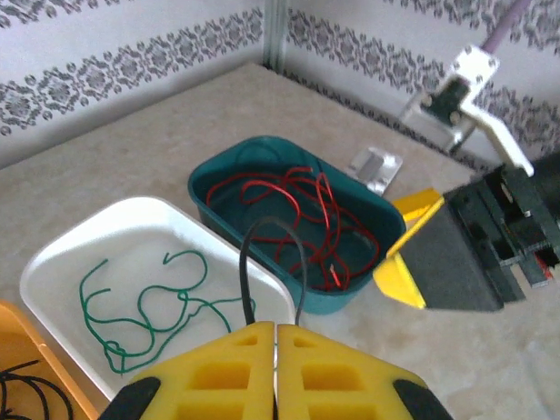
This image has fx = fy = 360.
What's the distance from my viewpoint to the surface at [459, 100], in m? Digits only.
0.200

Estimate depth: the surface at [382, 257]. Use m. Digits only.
0.429

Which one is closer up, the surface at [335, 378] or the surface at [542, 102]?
surface at [335, 378]

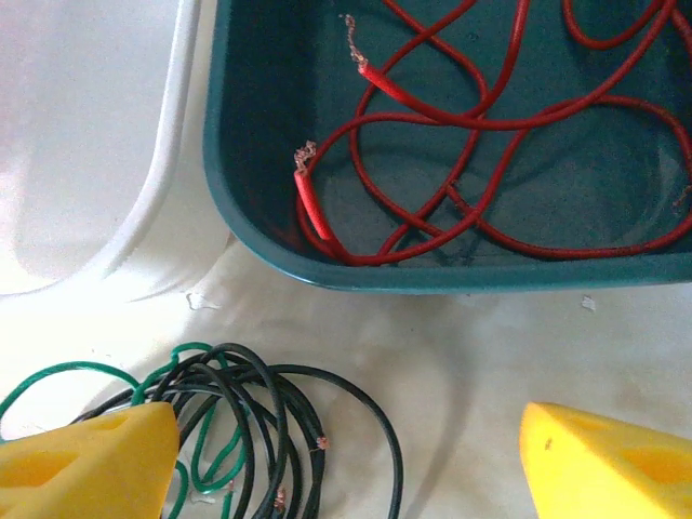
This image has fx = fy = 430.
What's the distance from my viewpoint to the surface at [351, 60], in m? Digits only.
0.191

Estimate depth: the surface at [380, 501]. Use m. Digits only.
0.146

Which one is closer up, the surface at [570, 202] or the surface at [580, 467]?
surface at [580, 467]

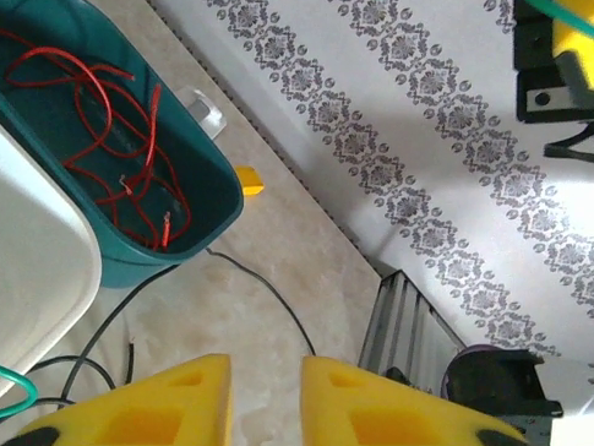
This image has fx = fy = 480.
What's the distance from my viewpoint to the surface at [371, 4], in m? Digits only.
0.620

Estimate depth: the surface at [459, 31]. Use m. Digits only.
0.603

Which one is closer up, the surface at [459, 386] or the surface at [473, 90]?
surface at [459, 386]

